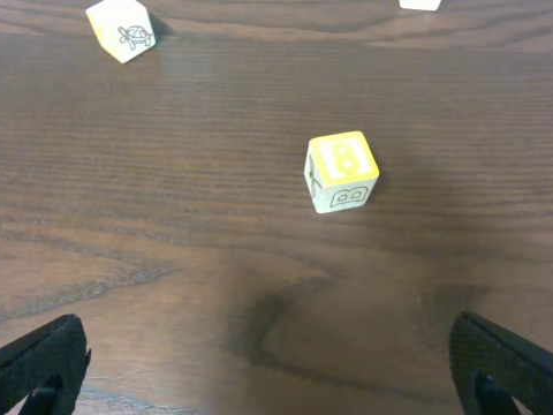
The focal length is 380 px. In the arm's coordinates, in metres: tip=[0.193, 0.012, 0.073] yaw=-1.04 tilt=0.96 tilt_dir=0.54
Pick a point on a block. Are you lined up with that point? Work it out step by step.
Block: at (340, 171)
Going straight down, the gripper lands at: (263, 379)
Offset right in the image ~ 0.039 m
Offset up in the image ~ 0.092 m
Image right, in the arm's axes = (cos(yaw), sin(yaw)) = (cos(-1.04), sin(-1.04)) = (0.506, -0.862)
Image up, in the arm's axes = (-sin(yaw), cos(yaw)) = (0.862, 0.506)
Move = offset right * image right + offset up * image up = 0.039 * (0.506, -0.862) + 0.092 * (0.862, 0.506) = (0.099, 0.013) m
New position = tip + move = (0.193, 0.012) + (0.099, 0.013) = (0.292, 0.025) m
Length of the move = sqrt(0.099**2 + 0.013**2) = 0.100 m
Lined up (within 0.02 m)? 0.100 >= 0.02, so no
